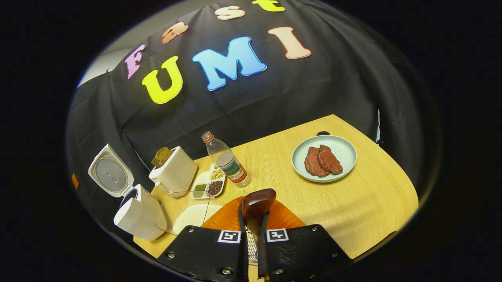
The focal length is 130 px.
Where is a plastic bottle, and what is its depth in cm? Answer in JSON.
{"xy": [226, 160], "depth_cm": 32.9}
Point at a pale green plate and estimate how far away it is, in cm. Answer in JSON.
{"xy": [345, 150], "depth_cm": 31.0}
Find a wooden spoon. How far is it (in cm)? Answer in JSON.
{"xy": [257, 205], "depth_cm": 8.8}
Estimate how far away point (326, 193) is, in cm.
24.5
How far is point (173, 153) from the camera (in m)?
0.477
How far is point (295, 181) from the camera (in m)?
0.320
